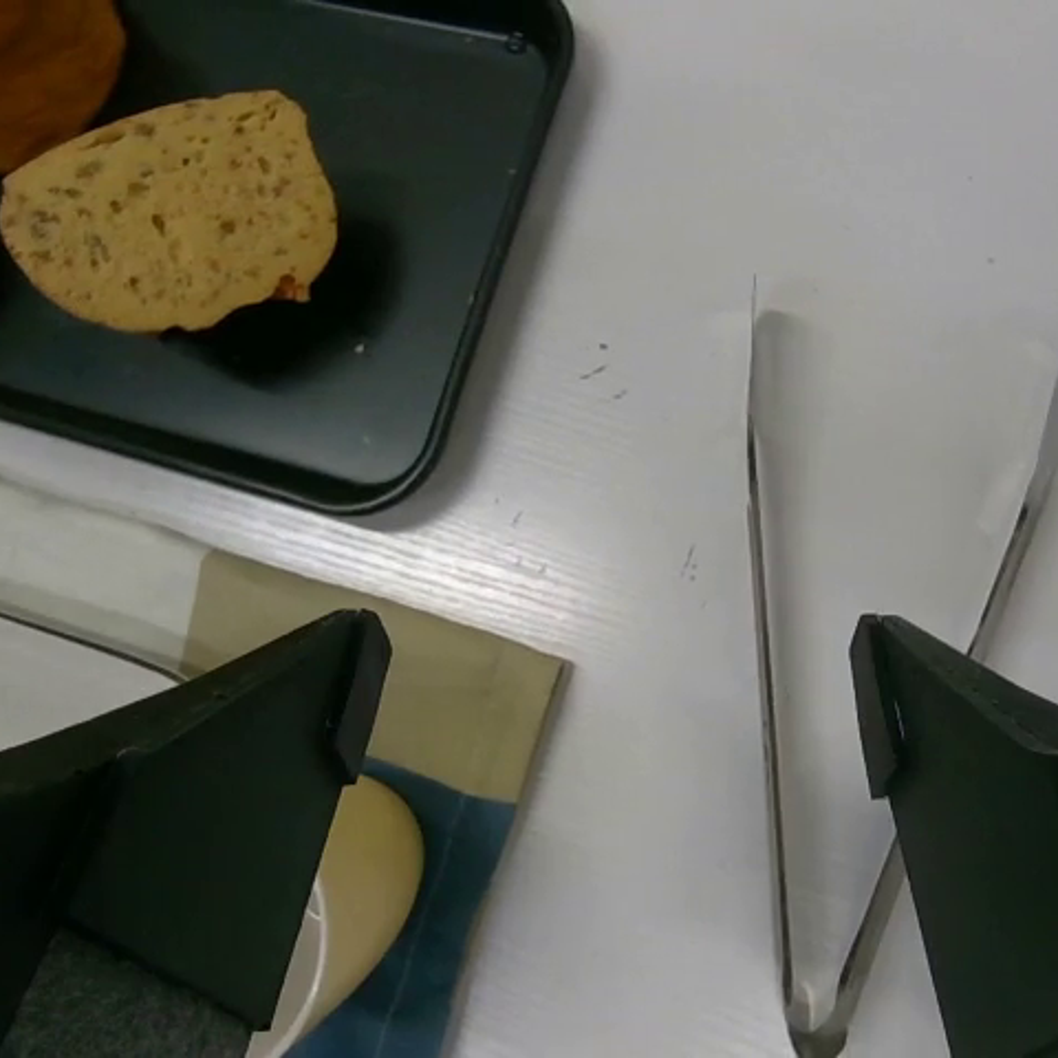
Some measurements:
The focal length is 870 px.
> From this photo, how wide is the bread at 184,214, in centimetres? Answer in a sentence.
The true width of the bread at 184,214 is 8 centimetres.
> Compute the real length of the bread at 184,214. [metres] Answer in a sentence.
The maximum extent of the bread at 184,214 is roughly 0.11 metres.
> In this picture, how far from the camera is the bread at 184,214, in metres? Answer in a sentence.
Measured from the camera, the bread at 184,214 is 0.32 metres away.
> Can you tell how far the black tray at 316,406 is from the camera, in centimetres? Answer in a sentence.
The depth of the black tray at 316,406 is 36 centimetres.
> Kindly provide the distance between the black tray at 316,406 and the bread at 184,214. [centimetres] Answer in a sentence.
The estimated distance from the bread at 184,214 to the black tray at 316,406 is 9 centimetres.
